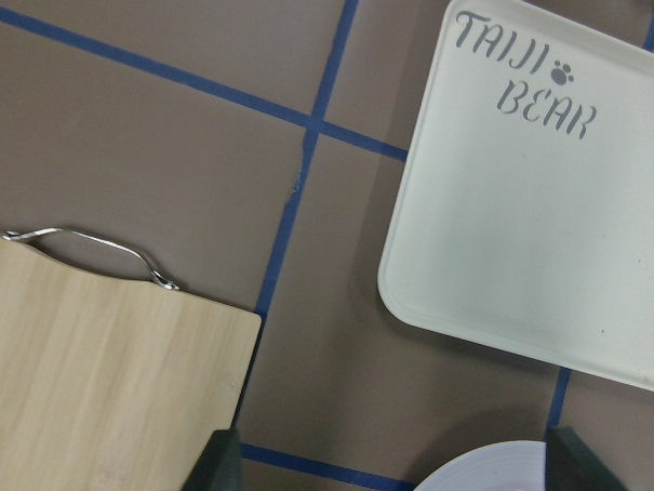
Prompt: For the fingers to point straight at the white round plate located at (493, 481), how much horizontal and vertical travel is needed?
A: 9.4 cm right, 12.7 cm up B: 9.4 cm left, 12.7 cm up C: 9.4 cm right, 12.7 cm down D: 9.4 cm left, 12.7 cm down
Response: C

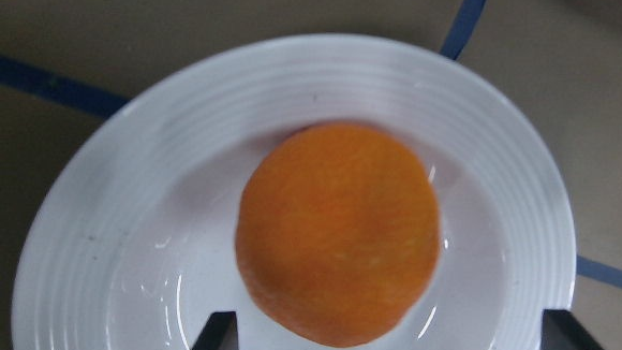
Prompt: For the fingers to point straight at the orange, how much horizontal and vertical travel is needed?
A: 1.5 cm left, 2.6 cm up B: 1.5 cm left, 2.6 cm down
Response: A

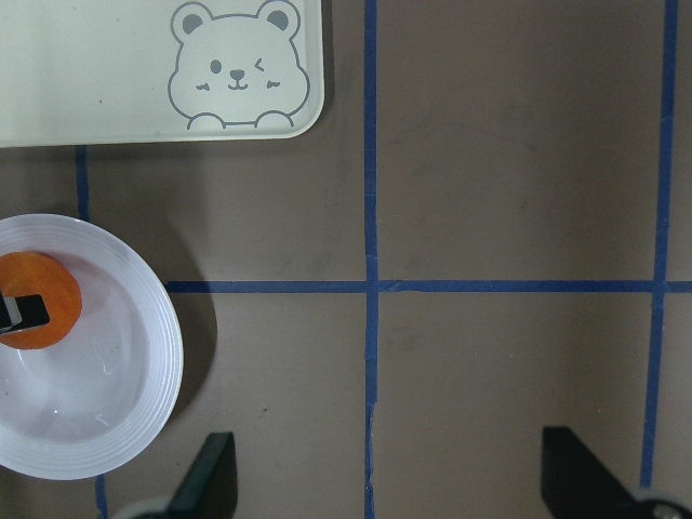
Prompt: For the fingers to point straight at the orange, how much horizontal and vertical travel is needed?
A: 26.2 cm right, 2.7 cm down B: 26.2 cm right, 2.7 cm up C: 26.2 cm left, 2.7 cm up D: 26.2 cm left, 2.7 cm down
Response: C

